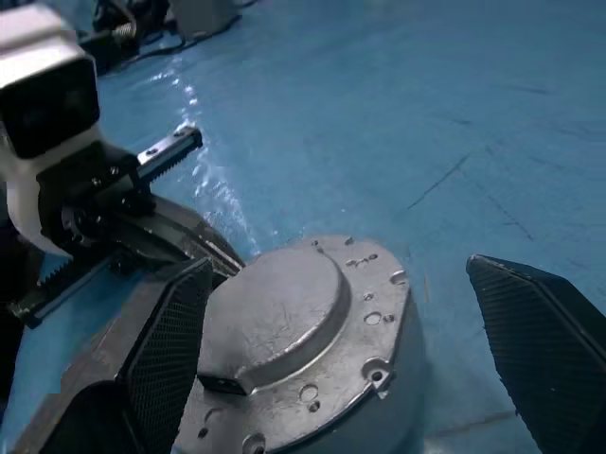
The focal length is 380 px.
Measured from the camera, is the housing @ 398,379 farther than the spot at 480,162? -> No.
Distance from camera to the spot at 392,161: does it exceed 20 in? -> No.
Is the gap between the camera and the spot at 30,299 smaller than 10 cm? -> No.
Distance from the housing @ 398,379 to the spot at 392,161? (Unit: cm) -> 17.2 cm.
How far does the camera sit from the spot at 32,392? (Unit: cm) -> 17.8 cm.
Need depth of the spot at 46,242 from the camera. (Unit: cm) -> 16.1 cm.
